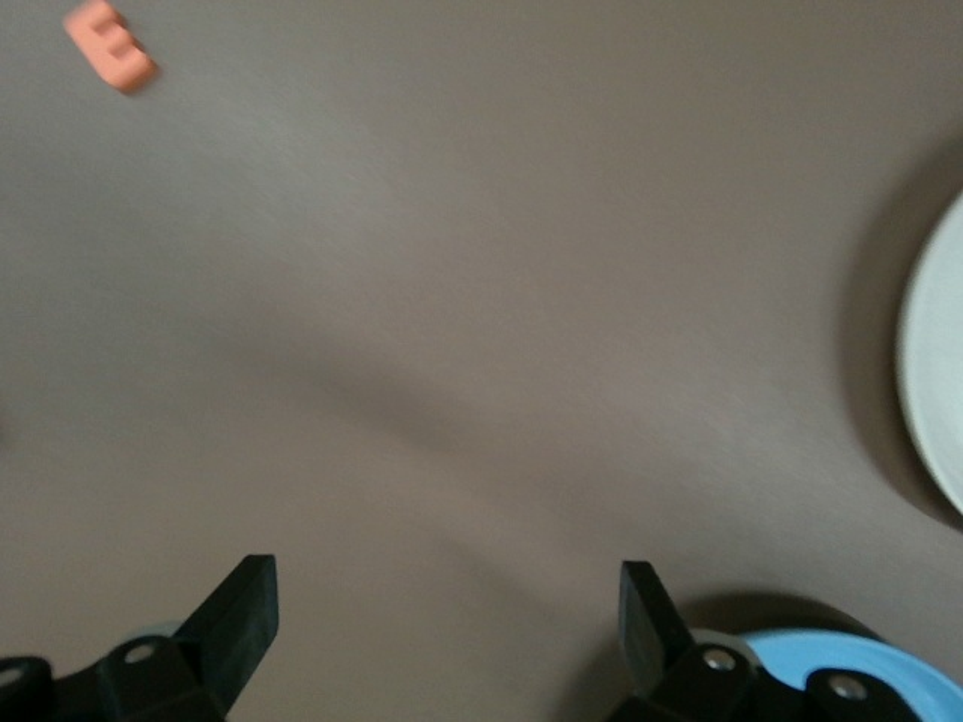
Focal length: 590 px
Going by the photo, to move the blue plate at column 790, row 653 to where the orange letter at column 95, row 26 is, would you go right or left?
=> left
On the screen, to get to the blue plate at column 790, row 653, which vertical direction does the orange letter at column 95, row 26 need to take?
=> down
fingertips past the orange letter at column 95, row 26 after moving the gripper 2 inches forward?
=> no
